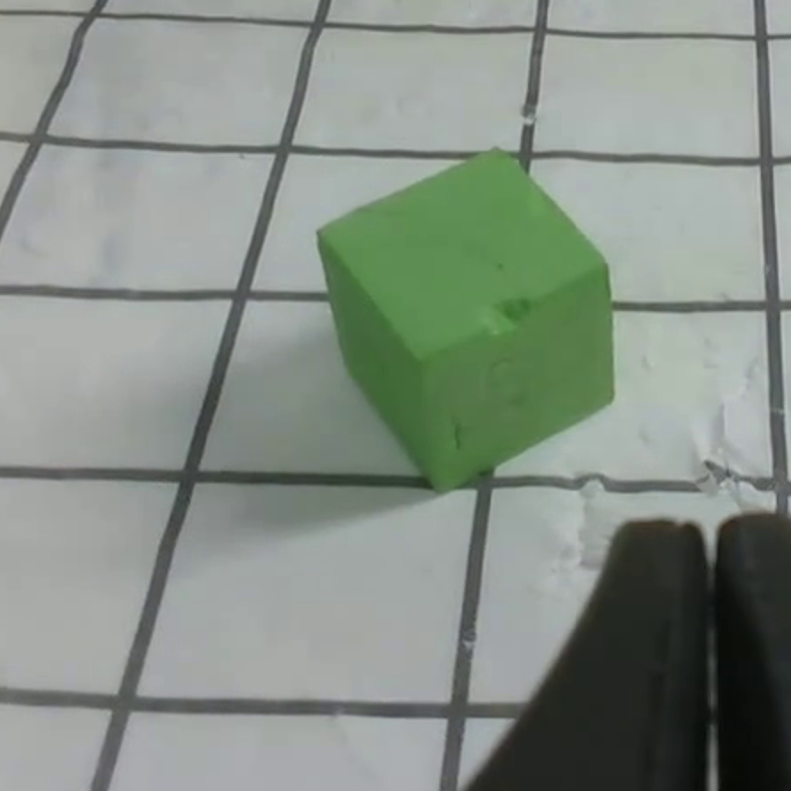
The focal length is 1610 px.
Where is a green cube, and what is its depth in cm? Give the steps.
Position in the image: (466, 269)
Endpoints: (407, 189), (544, 438)
Apparent size = √((544 − 407)² + (438 − 189)²) = 284 px
Real size ≈ 4.7 cm
Depth = focal length × real size / apparent size = 1610 × 4.7 / 284 = 26.6 cm
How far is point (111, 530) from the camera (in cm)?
25.6
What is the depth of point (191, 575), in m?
0.250
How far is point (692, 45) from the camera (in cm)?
34.6
